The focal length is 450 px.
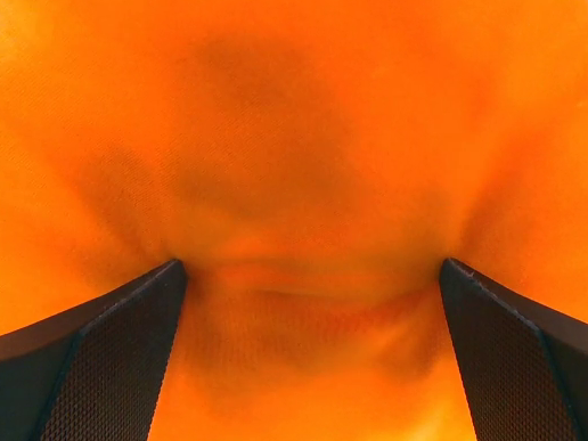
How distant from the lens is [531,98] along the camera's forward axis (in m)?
0.114

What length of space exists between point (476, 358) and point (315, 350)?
0.171ft

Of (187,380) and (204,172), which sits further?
(187,380)

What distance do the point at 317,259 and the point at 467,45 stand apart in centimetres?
7.0

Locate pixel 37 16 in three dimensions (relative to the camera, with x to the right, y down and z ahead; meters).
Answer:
(-0.061, -0.048, 0.107)

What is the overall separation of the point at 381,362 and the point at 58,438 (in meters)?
0.098

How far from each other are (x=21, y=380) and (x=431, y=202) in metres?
0.102

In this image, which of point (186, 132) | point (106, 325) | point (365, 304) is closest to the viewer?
point (106, 325)

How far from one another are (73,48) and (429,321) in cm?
12.8

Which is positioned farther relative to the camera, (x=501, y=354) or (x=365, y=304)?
(x=365, y=304)

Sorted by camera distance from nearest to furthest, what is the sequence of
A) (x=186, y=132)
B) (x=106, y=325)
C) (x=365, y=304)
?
(x=106, y=325)
(x=186, y=132)
(x=365, y=304)

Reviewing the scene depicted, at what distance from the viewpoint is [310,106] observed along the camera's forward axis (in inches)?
4.54

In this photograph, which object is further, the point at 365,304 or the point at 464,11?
the point at 365,304

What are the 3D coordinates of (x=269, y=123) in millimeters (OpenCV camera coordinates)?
(-6, -25, 117)

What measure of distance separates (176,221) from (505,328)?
0.294ft

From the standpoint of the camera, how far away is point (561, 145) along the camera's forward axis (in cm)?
11.9

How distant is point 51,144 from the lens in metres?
0.120

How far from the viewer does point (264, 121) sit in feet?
0.383

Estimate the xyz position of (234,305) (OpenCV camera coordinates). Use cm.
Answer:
(-1.8, 2.7, 14.1)

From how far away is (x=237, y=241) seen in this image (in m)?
0.130

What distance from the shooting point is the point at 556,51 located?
109 millimetres

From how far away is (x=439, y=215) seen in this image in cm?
12.8

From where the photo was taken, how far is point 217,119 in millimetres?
117
